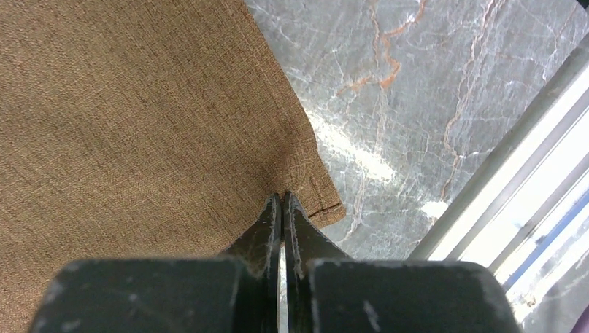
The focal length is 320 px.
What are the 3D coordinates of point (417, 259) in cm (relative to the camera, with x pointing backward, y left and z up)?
(-19.0, -7.3, -5.6)

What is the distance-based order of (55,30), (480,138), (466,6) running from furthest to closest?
(480,138) > (466,6) > (55,30)

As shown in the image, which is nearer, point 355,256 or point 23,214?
point 23,214

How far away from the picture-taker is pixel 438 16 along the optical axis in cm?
15.4

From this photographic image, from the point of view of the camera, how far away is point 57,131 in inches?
5.33

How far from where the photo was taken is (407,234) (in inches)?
7.26

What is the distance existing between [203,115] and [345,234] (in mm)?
100

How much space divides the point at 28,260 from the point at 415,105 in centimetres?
20.5

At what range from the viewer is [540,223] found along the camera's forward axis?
195 mm

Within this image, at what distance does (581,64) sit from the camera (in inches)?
6.75

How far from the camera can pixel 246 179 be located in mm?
156

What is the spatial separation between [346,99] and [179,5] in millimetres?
86

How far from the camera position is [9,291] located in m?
0.15

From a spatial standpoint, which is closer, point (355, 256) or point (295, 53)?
point (295, 53)

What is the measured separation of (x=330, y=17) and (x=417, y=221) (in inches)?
4.75

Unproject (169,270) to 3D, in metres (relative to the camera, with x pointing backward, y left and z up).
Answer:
(-0.033, 0.013, -0.011)

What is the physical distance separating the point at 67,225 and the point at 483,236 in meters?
0.23

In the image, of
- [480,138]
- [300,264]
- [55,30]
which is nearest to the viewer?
[300,264]

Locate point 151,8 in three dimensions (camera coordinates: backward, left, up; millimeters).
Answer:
(-129, 60, 66)

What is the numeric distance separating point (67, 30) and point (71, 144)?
0.158 feet

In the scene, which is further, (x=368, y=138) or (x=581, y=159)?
(x=581, y=159)

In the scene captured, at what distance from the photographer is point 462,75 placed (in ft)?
0.54

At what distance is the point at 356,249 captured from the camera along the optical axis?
18.2 cm
